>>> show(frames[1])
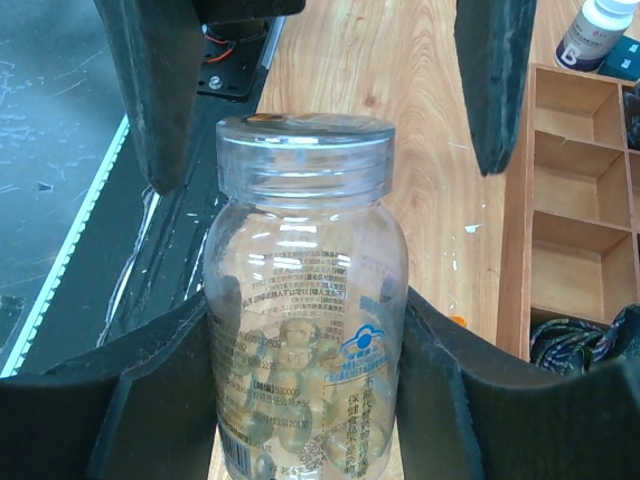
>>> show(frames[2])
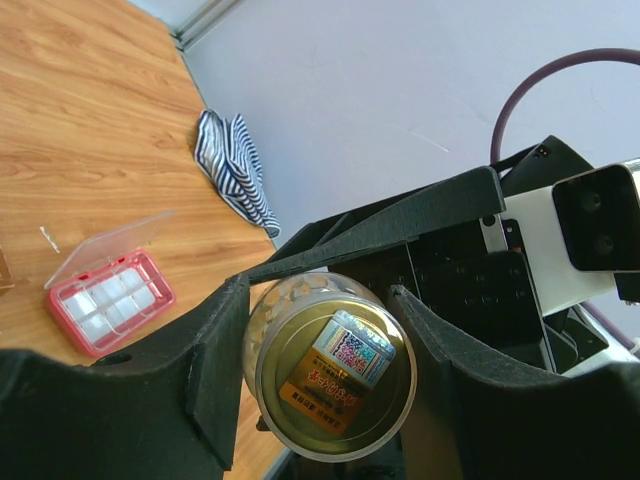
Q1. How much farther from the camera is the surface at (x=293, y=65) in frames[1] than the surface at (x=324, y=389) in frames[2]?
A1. 376 millimeters

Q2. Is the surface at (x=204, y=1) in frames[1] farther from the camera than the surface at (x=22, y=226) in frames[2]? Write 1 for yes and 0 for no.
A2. 0

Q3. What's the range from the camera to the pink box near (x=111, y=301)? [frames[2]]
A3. 345 millimeters

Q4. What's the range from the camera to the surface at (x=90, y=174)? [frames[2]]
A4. 400 millimeters

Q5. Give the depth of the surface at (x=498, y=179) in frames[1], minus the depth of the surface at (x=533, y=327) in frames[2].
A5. 249 millimeters

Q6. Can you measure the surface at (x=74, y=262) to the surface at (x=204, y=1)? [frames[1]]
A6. 297 millimeters

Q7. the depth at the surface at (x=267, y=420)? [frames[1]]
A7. 96 millimeters

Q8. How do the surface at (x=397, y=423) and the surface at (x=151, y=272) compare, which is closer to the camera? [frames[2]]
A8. the surface at (x=397, y=423)

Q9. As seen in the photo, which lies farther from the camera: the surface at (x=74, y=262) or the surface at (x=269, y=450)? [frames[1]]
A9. the surface at (x=74, y=262)

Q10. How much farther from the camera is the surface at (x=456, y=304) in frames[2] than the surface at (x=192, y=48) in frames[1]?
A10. 48 millimeters

